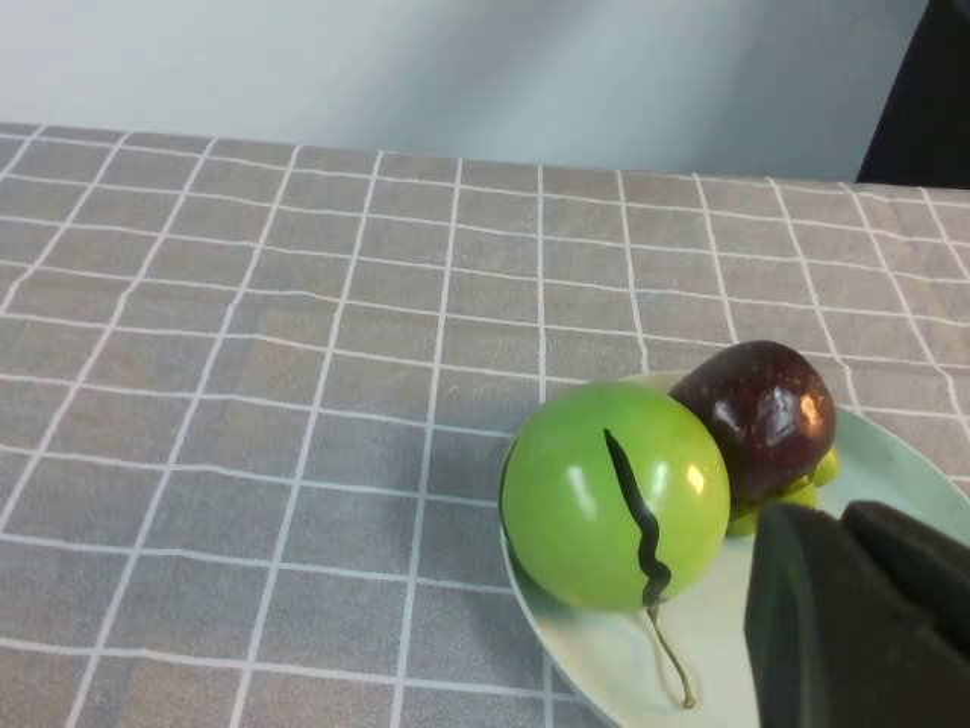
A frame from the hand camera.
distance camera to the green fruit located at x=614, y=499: 11.3 inches
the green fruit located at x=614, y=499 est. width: 2.9 inches
